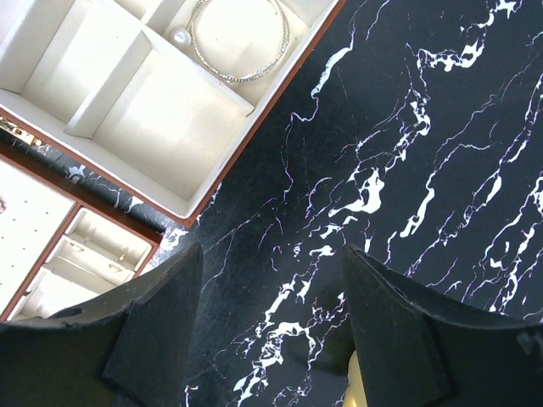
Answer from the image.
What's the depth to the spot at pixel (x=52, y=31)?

21 centimetres

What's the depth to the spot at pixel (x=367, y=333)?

11 centimetres

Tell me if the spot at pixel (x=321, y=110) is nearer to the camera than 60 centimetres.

yes

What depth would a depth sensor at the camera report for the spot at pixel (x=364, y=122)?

28 centimetres

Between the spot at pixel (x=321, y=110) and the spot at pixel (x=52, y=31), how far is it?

19 centimetres

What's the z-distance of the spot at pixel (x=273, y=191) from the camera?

27 centimetres

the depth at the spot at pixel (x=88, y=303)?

8 centimetres

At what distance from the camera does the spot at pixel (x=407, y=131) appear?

29 centimetres

